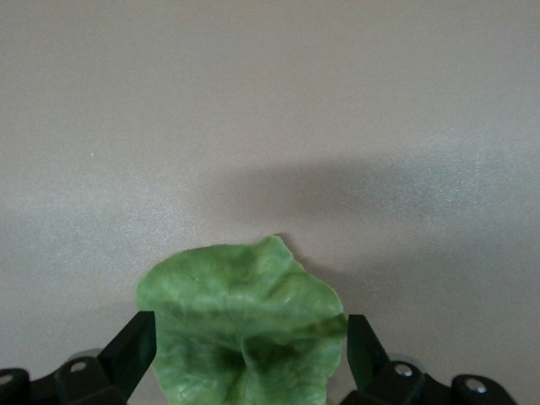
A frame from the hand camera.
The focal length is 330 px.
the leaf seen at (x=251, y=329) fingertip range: 0.9 cm
